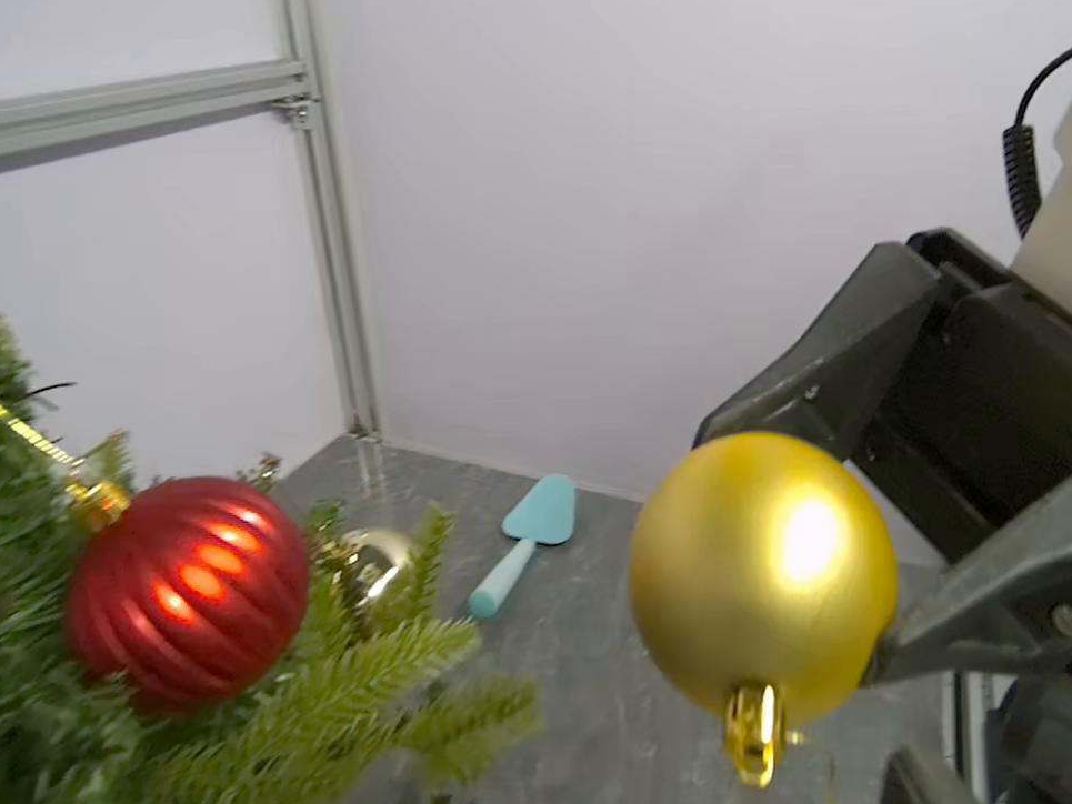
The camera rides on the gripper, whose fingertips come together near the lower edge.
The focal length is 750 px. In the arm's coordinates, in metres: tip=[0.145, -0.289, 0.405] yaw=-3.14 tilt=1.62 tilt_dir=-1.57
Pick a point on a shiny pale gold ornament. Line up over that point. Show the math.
Shiny pale gold ornament: pixel (763, 580)
Spot straight below the gripper: below the image
Offset right in the image ≈ 0.022 m
Offset up in the image ≈ 0.039 m
Image right, in the arm's axes = (cos(yaw), sin(yaw)) = (cos(-3.14), sin(-3.14)) = (-1.000, -0.002)
Image up, in the arm's axes = (-sin(yaw), cos(yaw)) = (0.002, -1.000)
Move = offset right * image right + offset up * image up = 0.022 * (-1.000, -0.002) + 0.039 * (0.002, -1.000) = (-0.022, -0.039) m
Target = tip + move = (0.145, -0.289) + (-0.022, -0.039) = (0.123, -0.328) m
Length of the move = sqrt((-0.022)^2 + (-0.039)^2) = 0.045 m
Lined up to begin with (within 0.02 m)? 0.045 >= 0.02, so no
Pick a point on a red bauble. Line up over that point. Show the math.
Red bauble: pixel (193, 575)
Spot straight below the gripper: below the image
Offset right in the image ≈ -0.109 m
Offset up in the image ≈ 0.082 m
Image right, in the arm's axes = (cos(yaw), sin(yaw)) = (cos(-3.14), sin(-3.14)) = (-1.000, -0.002)
Image up, in the arm's axes = (-sin(yaw), cos(yaw)) = (0.002, -1.000)
Move = offset right * image right + offset up * image up = -0.109 * (-1.000, -0.002) + 0.082 * (0.002, -1.000) = (0.109, -0.082) m
Target = tip + move = (0.145, -0.289) + (0.109, -0.082) = (0.254, -0.371) m
Length of the move = sqrt(0.109^2 + (-0.082)^2) = 0.136 m
Lined up to begin with (within 0.02 m)? 0.136 >= 0.02, so no
